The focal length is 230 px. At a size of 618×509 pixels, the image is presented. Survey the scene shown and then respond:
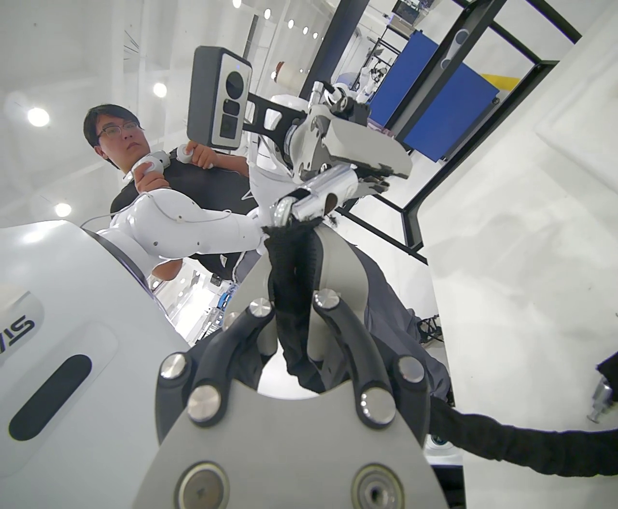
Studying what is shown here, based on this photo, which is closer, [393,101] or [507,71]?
[507,71]

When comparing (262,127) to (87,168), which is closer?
(262,127)

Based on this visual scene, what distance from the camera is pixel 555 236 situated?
11.32 inches

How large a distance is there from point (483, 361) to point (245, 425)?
0.372m

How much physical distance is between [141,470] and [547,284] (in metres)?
0.492

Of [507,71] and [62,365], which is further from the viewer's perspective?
[507,71]

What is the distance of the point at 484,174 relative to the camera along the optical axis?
0.489 m

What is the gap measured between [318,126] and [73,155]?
13.106 ft

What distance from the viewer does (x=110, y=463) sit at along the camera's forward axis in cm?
17.9

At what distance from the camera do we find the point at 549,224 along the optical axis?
11.94 inches

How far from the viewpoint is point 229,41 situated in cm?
412.6

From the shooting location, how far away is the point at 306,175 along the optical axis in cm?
19.4

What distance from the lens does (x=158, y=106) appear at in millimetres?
3778

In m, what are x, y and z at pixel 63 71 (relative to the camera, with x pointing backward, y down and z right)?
(-2.256, -1.922, -2.635)

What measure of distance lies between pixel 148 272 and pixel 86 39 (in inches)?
147.82

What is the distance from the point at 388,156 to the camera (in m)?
0.140

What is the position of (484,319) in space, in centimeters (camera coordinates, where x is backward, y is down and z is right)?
(-32.9, 11.0, 26.8)
